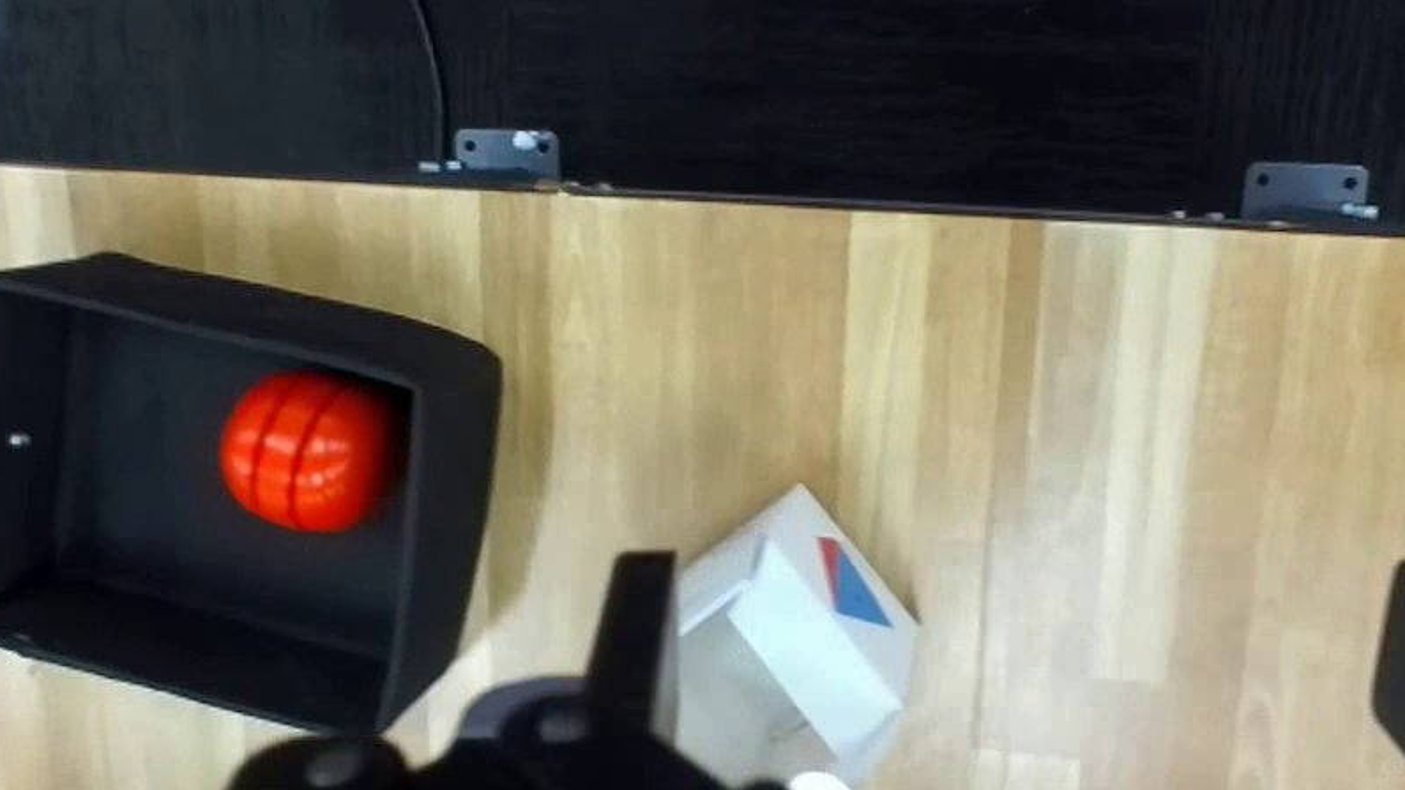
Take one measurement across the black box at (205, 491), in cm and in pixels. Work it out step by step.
Actual size ≈ 14.5 cm
Opposite edges: (163, 687), (251, 285)
Apparent size = √((251 − 163)² + (687 − 285)²) = 412 px
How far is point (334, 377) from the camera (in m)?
0.446
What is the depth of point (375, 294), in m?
0.481
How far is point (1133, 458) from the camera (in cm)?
44.9
